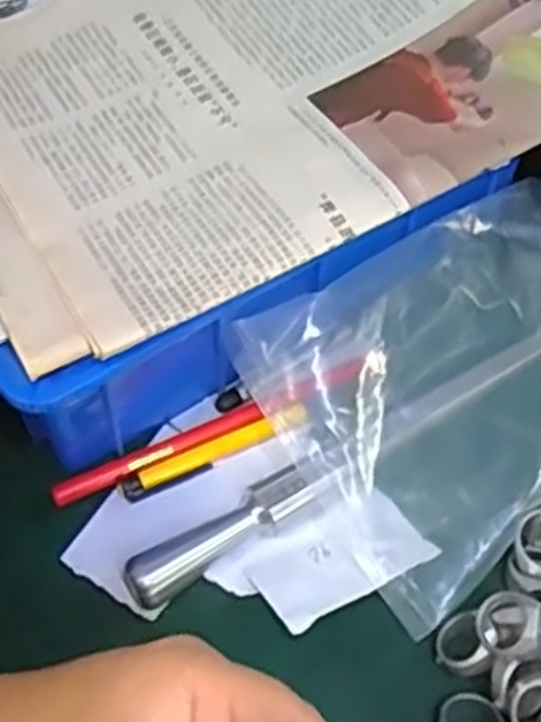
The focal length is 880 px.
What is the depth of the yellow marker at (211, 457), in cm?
39.6
